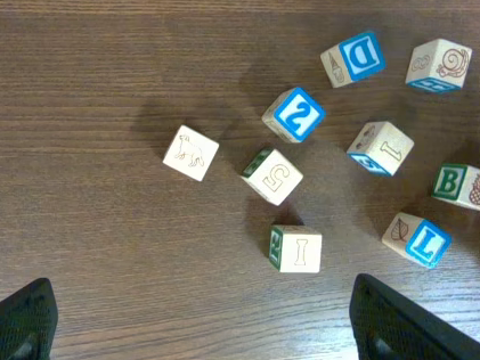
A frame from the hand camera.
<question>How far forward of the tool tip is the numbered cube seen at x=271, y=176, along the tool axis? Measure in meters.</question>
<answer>0.168 meters.</answer>
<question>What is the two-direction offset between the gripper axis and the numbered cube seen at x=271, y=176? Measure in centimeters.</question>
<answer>Right: 4.8 centimeters / down: 5.2 centimeters.</answer>
